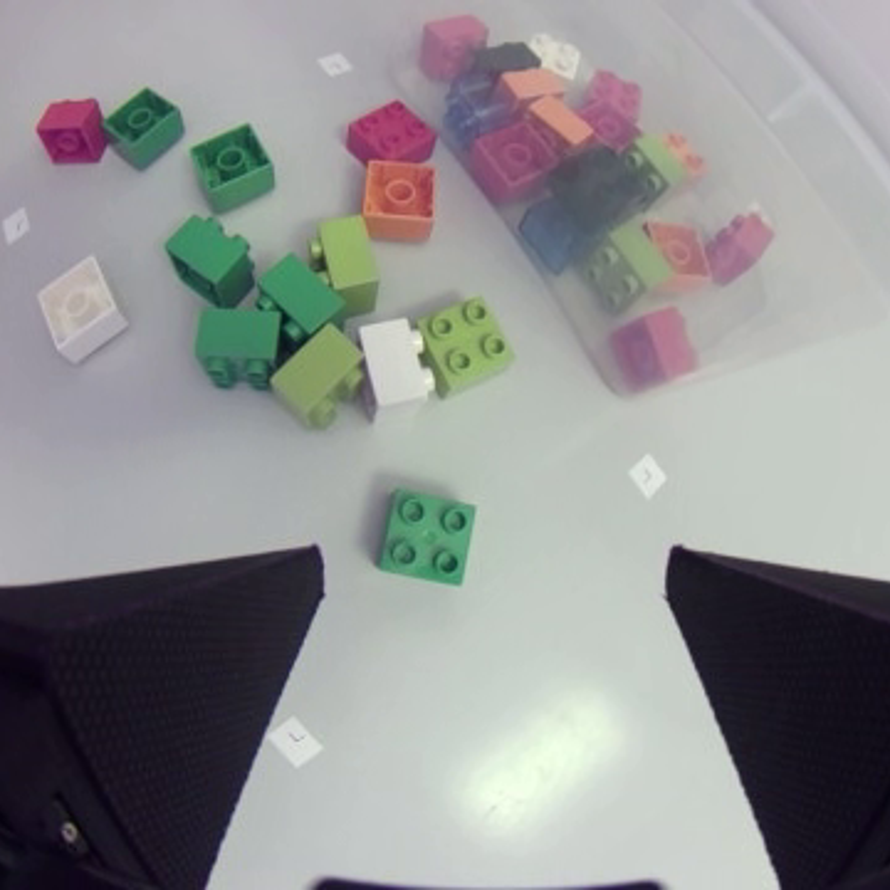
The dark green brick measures 31 mm across.
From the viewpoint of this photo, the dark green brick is 205 mm away.
